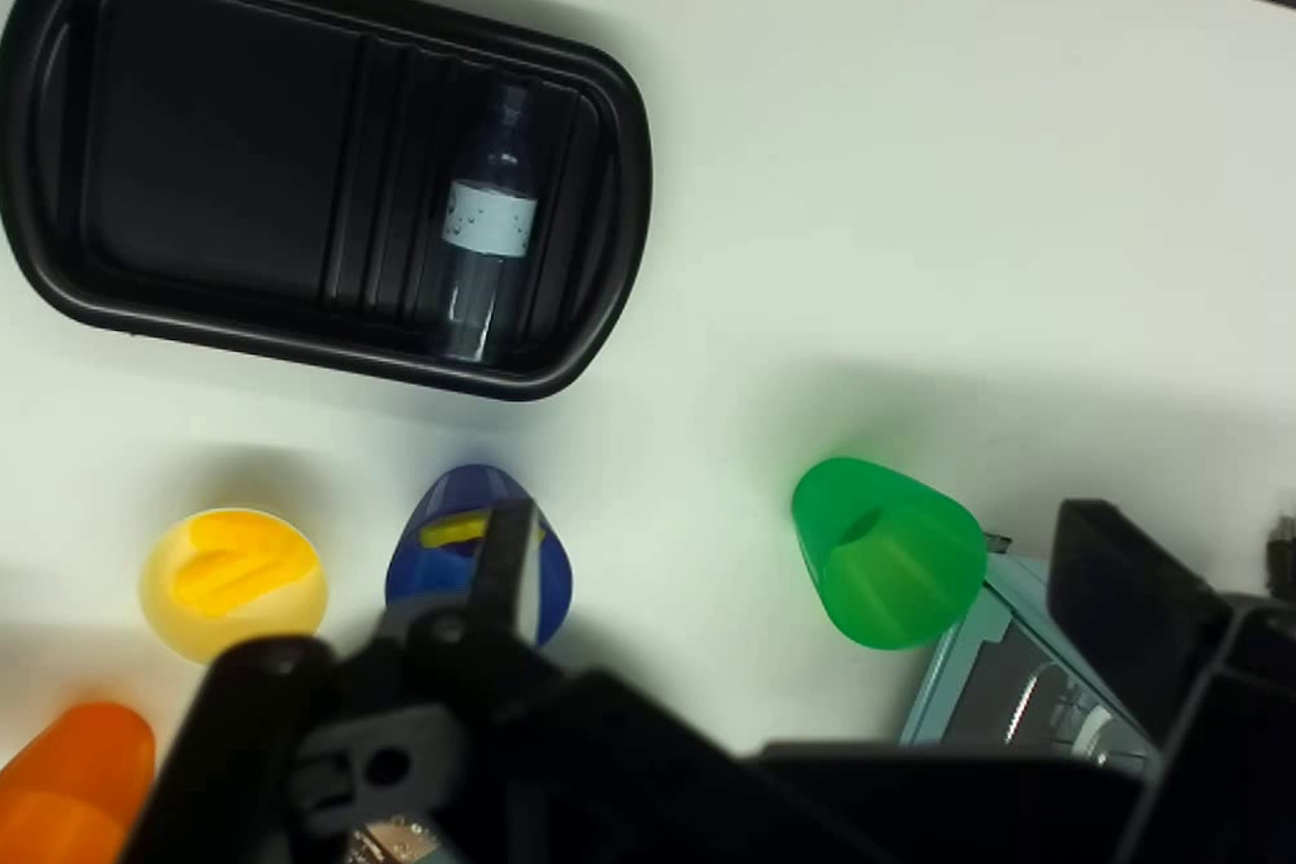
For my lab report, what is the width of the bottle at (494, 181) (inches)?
about 1.4 in

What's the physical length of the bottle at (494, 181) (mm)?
about 119 mm

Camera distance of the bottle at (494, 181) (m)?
about 0.391 m

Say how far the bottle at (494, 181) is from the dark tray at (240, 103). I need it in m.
about 0.112 m

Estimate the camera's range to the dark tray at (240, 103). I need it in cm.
about 39.7 cm

